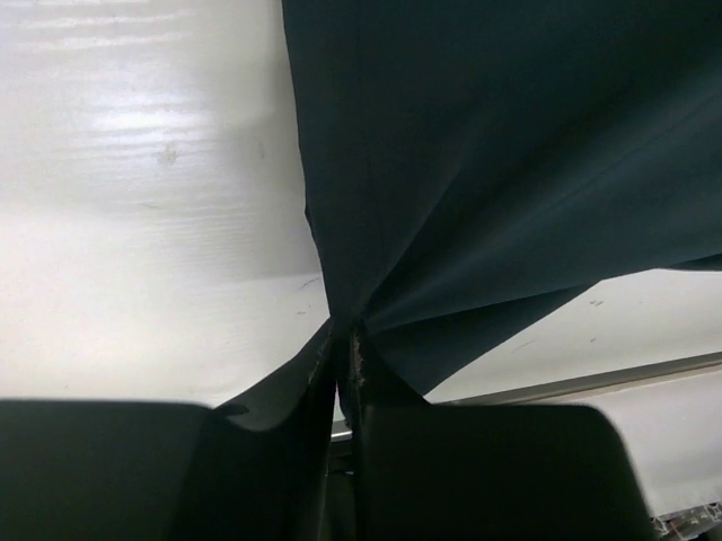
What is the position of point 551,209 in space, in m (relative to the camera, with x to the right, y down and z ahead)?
(0.078, -0.027, 0.181)

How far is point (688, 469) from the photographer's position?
0.535 meters

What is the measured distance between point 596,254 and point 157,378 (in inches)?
8.52

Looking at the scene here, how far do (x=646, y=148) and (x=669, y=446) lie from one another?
0.409m

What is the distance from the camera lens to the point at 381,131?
0.142 meters

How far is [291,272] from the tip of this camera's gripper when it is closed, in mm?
45

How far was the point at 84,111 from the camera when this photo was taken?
0.407ft

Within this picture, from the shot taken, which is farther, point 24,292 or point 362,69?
point 24,292

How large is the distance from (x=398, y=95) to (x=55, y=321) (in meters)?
0.159

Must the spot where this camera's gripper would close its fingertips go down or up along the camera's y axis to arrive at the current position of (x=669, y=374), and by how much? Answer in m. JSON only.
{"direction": "down", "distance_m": 0.057}

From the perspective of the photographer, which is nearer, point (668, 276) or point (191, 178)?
point (191, 178)

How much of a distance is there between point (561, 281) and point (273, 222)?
0.452ft

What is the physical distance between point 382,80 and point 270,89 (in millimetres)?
34

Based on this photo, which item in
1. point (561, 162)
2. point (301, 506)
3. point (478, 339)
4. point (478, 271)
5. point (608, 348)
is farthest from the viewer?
point (608, 348)

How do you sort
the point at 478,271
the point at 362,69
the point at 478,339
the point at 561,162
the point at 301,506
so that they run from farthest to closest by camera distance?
the point at 478,339 > the point at 478,271 > the point at 561,162 > the point at 362,69 > the point at 301,506

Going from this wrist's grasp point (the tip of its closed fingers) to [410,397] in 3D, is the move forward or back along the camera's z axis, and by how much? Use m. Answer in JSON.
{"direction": "back", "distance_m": 0.067}

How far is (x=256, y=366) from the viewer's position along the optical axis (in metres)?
0.224

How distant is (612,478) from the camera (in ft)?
0.103

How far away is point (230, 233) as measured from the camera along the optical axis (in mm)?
164

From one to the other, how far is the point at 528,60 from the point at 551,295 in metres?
0.128

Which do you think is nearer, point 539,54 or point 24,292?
point 539,54

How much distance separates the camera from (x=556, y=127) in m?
0.157

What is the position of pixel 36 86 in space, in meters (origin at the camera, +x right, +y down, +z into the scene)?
(-0.087, -0.051, 0.118)

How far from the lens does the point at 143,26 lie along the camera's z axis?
0.371ft

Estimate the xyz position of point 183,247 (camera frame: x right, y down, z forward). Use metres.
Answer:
(-0.066, -0.010, 0.164)

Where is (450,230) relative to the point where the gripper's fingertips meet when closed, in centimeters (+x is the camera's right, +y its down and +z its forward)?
(4.2, -3.4, 2.7)

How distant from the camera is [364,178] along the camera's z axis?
150 mm
